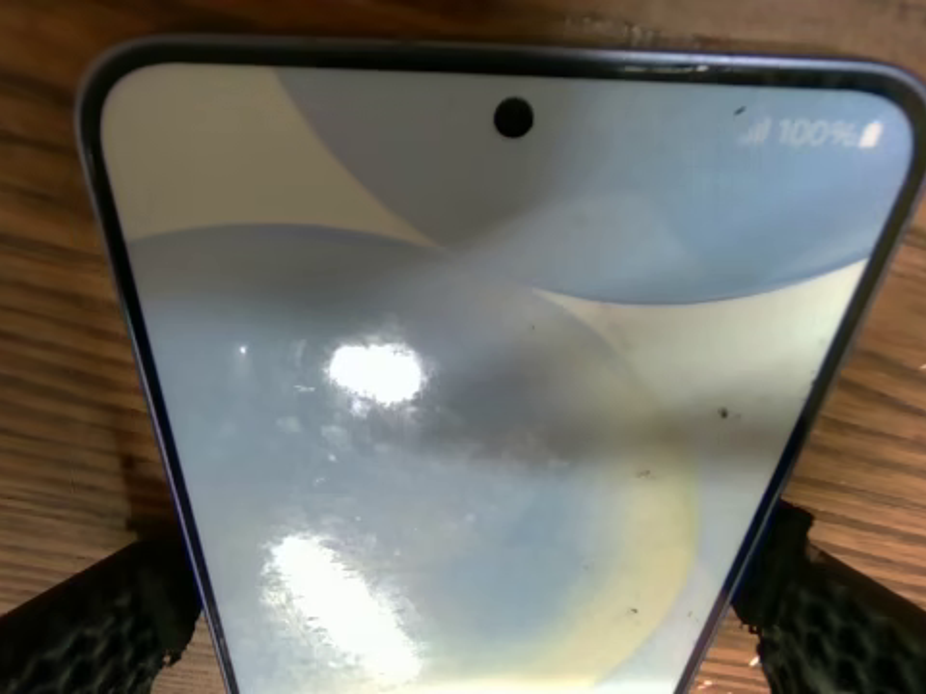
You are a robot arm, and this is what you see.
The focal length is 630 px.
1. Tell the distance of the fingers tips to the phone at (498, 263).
My estimate: 55 mm.
